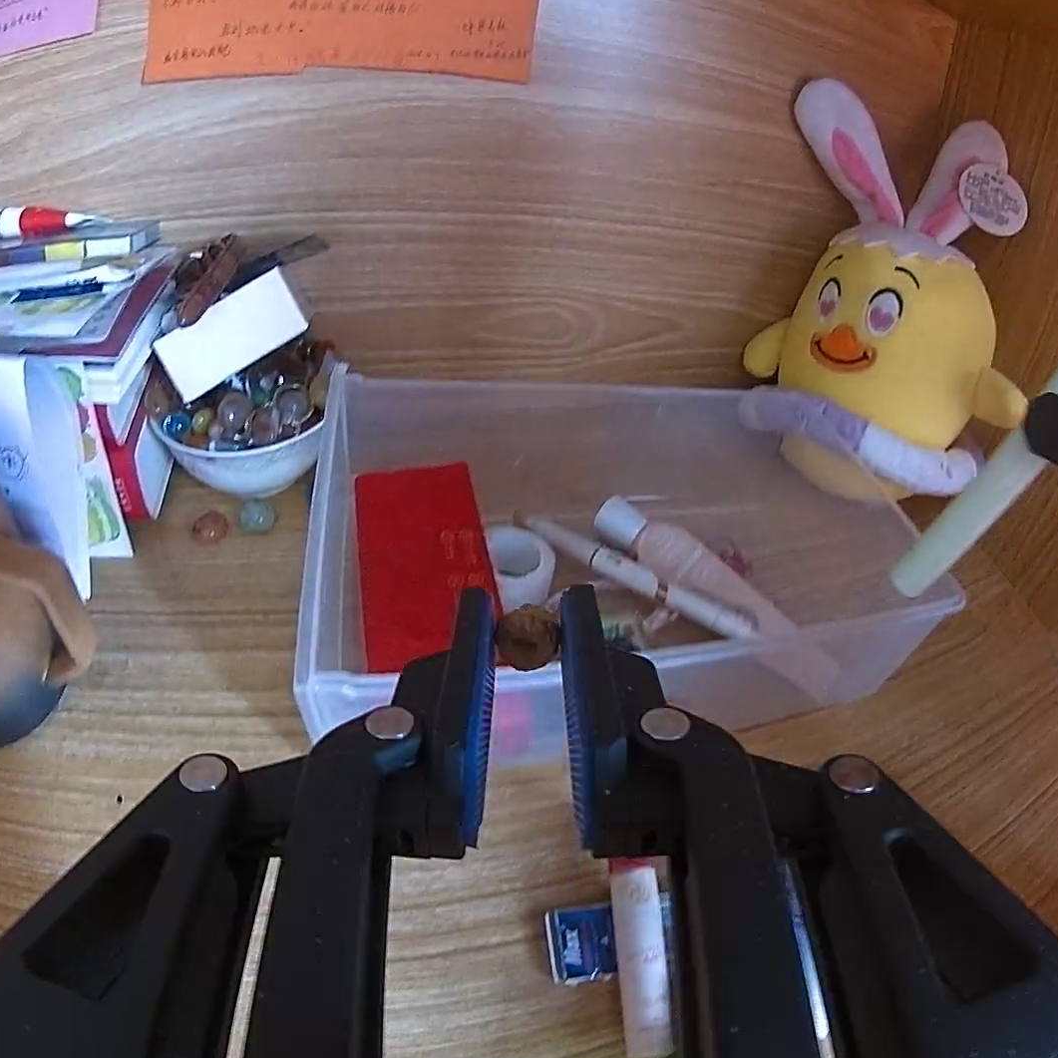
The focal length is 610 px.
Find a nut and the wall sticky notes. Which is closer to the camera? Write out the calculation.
Nut: pixel (528, 630), depth ~ 12.4 cm
Wall sticky notes: pixel (340, 27), depth ~ 24.4 cm
Compare the depths: 12.4 < 24.4
Answer: nut
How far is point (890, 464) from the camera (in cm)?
29.0
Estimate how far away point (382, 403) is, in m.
0.277
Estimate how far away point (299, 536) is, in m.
0.291
